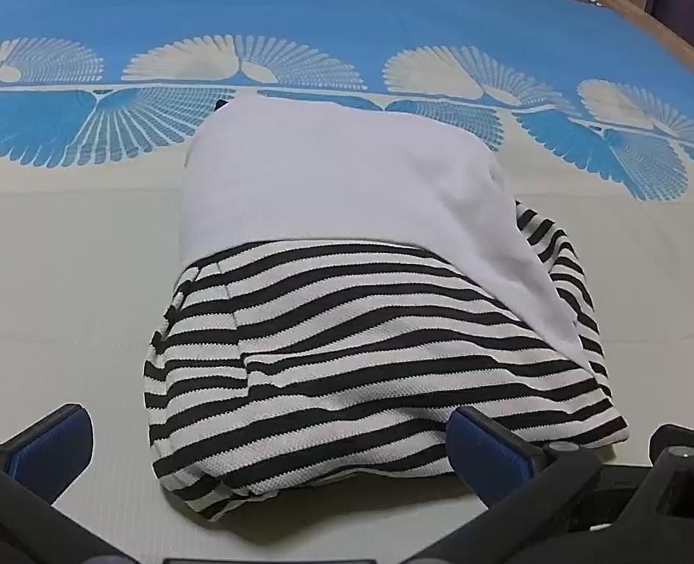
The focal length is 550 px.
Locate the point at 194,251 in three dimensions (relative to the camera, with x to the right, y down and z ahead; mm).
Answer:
(-75, -15, 265)

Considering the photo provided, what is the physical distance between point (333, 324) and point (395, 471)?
2.88 inches

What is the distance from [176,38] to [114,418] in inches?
20.92

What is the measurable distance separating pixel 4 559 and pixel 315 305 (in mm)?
201

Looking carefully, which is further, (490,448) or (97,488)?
(97,488)

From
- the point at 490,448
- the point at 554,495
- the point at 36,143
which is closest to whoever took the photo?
the point at 554,495

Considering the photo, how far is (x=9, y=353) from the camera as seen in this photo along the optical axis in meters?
0.29

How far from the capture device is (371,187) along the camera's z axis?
30.4cm

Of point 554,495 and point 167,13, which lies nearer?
point 554,495

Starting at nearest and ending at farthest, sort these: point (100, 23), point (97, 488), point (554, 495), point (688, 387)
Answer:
point (554, 495) < point (97, 488) < point (688, 387) < point (100, 23)

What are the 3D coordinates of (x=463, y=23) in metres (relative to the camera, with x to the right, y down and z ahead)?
(0.203, -0.422, 0.823)

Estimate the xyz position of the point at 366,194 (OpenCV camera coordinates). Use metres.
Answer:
(0.011, -0.048, 0.299)

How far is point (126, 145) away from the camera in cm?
45.8

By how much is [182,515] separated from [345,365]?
115 mm

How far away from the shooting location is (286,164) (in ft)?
1.00

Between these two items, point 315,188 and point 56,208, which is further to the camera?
point 56,208

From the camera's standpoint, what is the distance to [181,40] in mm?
628

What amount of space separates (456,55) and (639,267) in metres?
0.41

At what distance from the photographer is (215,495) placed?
23.2 cm

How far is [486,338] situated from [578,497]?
18.0 cm

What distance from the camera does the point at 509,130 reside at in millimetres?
580

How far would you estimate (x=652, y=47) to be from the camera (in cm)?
100.9

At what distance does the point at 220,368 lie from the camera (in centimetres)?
22.9
